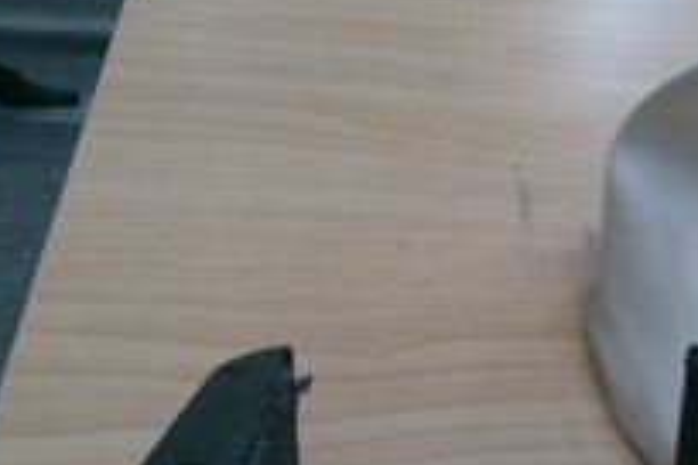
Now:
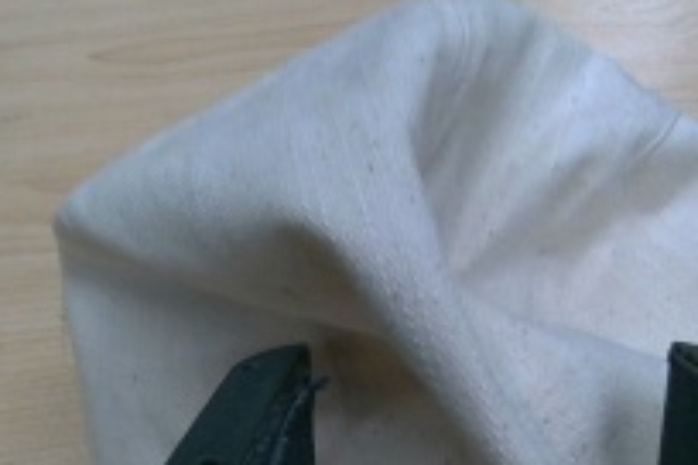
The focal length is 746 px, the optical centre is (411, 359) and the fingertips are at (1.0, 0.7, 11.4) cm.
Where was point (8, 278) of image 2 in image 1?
[472, 181]
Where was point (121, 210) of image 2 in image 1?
out of view
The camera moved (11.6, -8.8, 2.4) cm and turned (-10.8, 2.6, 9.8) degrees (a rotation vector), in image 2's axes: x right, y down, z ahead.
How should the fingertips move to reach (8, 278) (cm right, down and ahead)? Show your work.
Same point in image 1: (472, 181)
Lens distortion: small
With the camera's turn undone = (472, 181) rotated by (10.8, -2.6, -9.8) degrees = (395, 19)
Shift in x = 395 - 8 = 387 px
Pixels from centre = 395 - 411 = -16 px
Depth = (focal length * move right - pixels from centre * move ahead) / shift = (746 * 11.6 - (-16) * 2.4) / 387 = (8653.6 - (-38.4)) / 387 = 8692 / 387 = 22.5 cm
Right of the camera ≈ -12.3 cm
Down from the camera ≈ -2.5 cm
Offset = (right, down, depth) - fingertips = (-12.3, -2.5, 22.5) - (1.0, 0.7, 11.4) = (-13.3, -3.2, 11.1) cm
Would closing now pinch that exact spot? no
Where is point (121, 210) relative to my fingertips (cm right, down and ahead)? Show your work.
Same point in image 1: out of view, so can't triangulate
Depth by eye ≈ 10.1 cm
Right of the camera = (x - centre x) * depth / focal length = (121 - 411) * 10.1 / 746 = -3.9 cm
Down from the camera = (y - centre y) * depth / focal length = (210 - 359) * 10.1 / 746 = -2.0 cm
Offset = (right, down, depth) - fingertips = (-3.9, -2.0, 10.1) - (1.0, 0.7, 11.4) = (-4.9, -2.7, -1.3) cm
Would closing now pinch that exact spot? no
